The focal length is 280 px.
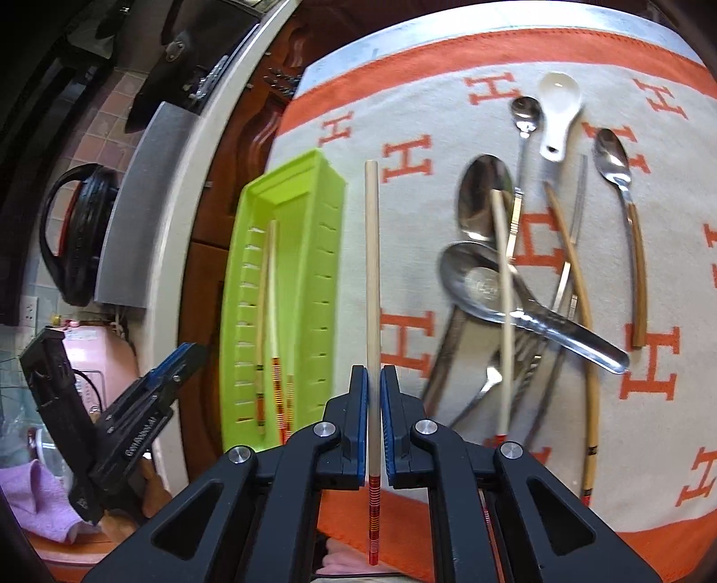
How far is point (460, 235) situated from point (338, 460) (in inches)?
6.24

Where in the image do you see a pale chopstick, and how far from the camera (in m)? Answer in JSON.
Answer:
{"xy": [372, 278], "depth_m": 0.126}

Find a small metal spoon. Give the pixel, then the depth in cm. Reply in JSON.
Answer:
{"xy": [525, 112], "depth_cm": 14.3}

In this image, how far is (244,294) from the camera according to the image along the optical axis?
264mm

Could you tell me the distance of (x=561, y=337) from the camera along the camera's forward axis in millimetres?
121

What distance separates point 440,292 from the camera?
7.11 inches

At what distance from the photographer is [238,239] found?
25.8 centimetres

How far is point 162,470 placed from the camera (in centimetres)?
26.1

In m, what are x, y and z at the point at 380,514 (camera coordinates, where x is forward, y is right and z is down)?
(0.180, 0.008, 0.169)

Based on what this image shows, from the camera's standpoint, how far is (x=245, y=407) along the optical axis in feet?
0.846

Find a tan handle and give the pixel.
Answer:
(638, 276)

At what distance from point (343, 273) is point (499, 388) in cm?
15.0

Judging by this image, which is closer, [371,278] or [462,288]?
[371,278]

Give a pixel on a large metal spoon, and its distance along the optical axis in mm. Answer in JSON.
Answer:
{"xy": [489, 278], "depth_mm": 155}

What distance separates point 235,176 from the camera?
0.389 meters

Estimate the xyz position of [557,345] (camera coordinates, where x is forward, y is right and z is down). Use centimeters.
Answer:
(13.5, 11.0, 2.2)

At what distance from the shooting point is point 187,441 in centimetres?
31.7

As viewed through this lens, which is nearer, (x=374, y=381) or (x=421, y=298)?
(x=374, y=381)

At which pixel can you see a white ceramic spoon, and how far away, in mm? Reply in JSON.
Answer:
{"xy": [558, 112], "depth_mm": 127}

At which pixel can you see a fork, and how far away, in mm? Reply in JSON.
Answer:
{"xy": [492, 376], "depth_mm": 155}

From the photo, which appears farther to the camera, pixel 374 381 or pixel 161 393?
pixel 161 393

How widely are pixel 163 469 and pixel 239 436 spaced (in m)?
0.187

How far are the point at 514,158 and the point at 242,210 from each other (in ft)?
0.862
